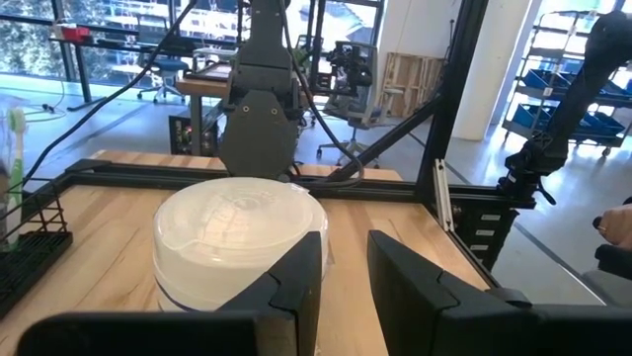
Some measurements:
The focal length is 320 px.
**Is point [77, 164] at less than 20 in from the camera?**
no

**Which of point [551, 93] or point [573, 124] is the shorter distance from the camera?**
point [573, 124]

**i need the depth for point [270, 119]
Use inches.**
10.8

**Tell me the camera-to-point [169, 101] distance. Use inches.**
167.3

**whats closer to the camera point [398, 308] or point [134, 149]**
point [398, 308]

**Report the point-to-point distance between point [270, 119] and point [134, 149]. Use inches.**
118.5

